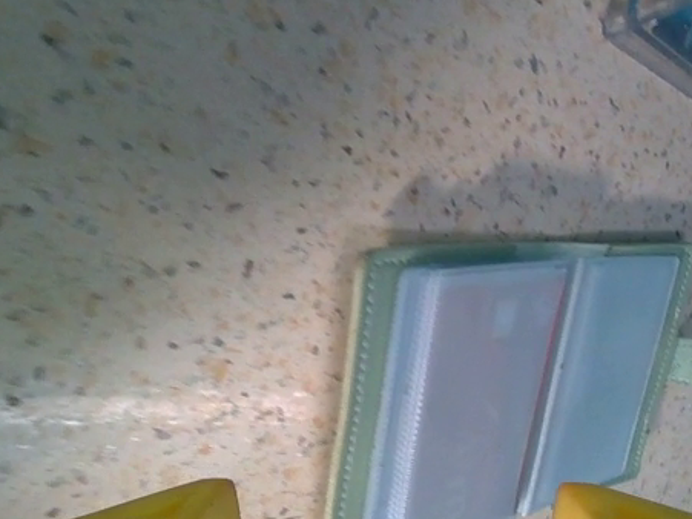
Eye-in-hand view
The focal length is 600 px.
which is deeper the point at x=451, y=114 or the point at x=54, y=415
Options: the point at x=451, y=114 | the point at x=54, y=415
the point at x=451, y=114
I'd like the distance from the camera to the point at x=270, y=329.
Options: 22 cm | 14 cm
14 cm
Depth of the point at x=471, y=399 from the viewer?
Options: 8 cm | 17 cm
17 cm
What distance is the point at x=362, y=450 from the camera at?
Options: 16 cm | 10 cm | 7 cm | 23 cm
16 cm
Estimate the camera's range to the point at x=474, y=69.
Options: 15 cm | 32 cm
15 cm
